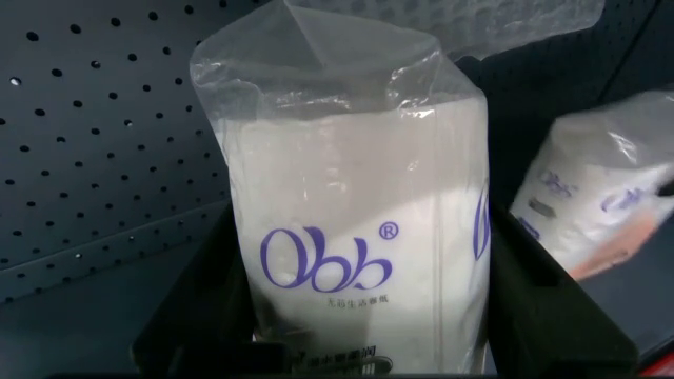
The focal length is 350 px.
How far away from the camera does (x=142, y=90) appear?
29.5cm

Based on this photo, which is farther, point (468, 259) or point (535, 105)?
point (535, 105)

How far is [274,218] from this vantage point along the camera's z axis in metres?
0.080

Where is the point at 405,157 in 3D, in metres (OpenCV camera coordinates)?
(0.016, -0.008, 0.076)

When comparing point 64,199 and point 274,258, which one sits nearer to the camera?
point 274,258

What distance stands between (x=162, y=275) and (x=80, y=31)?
242 mm

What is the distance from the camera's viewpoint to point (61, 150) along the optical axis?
11.77 inches

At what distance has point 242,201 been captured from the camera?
83mm

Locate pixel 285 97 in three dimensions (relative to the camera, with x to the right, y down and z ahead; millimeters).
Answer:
(-10, -22, 78)

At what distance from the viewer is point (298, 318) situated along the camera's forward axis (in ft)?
0.281

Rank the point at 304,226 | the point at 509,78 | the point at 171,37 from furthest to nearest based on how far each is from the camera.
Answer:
the point at 509,78, the point at 171,37, the point at 304,226

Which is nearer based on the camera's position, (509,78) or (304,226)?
(304,226)

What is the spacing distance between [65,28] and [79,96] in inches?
1.99

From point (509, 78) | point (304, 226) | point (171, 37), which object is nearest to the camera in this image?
point (304, 226)

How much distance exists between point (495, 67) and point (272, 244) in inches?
17.33

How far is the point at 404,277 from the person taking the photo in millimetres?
81

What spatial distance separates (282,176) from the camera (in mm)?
77

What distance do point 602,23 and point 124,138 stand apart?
58.7 cm

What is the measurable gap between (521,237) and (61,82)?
32.8cm

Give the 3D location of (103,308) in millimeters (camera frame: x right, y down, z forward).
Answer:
(-232, 115, 356)

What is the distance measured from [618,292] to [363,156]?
39.8 centimetres

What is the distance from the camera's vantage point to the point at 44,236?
33.9 cm

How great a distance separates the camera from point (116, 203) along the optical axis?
347 mm
